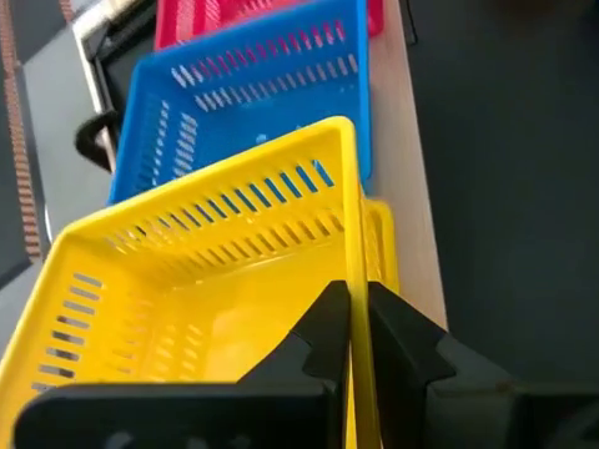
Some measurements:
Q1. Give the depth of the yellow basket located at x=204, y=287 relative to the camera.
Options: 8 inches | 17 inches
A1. 8 inches

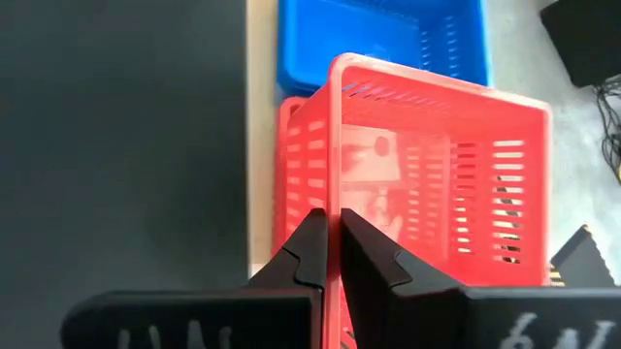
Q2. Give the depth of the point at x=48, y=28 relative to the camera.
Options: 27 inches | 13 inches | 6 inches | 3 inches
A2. 13 inches

